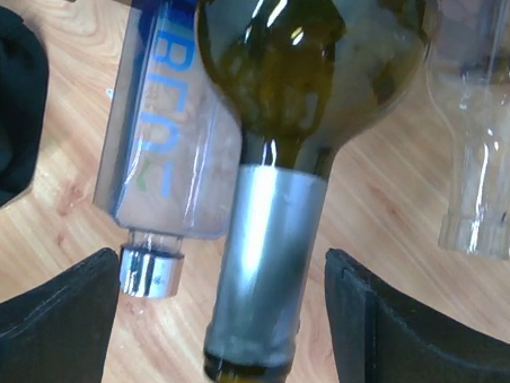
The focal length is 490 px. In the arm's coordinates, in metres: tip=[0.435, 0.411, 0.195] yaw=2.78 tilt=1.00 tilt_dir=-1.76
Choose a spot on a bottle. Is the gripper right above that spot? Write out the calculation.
Bottle: pixel (316, 14)
Where the gripper would land: (221, 258)
Offset right in the picture ≈ 0.033 m
Offset up in the picture ≈ 0.064 m
Picture right, in the arm's axes = (cos(yaw), sin(yaw)) = (cos(2.78), sin(2.78)) = (-0.935, 0.354)
Picture up, in the arm's axes = (-sin(yaw), cos(yaw)) = (-0.354, -0.935)
Move = offset right * picture right + offset up * picture up = 0.033 * (-0.935, 0.354) + 0.064 * (-0.354, -0.935) = (-0.054, -0.048) m
New position = tip + move = (0.435, 0.411) + (-0.054, -0.048) = (0.381, 0.363) m
Distance to move = sqrt((-0.054)^2 + (-0.048)^2) = 0.072 m
Lined up (within 0.02 m)? 0.072 >= 0.02, so no
